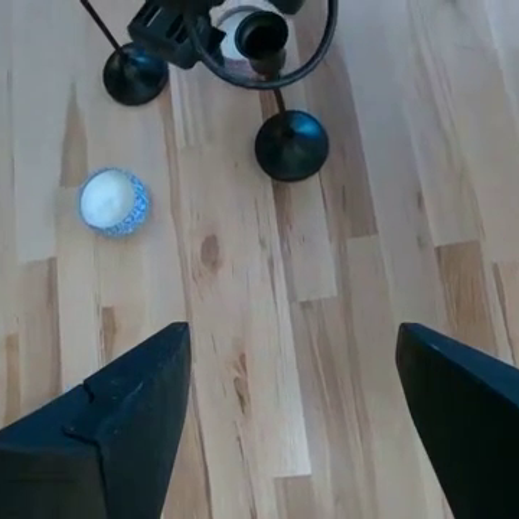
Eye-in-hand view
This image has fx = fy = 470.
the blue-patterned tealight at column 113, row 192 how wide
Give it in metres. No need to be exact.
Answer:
roughly 0.07 metres
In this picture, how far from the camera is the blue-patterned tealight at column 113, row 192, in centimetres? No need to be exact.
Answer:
Maybe 43 centimetres.
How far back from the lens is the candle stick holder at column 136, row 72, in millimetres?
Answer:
Approximately 463 millimetres.
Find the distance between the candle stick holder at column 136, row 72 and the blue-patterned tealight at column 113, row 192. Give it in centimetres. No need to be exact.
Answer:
Around 13 centimetres, point to point.
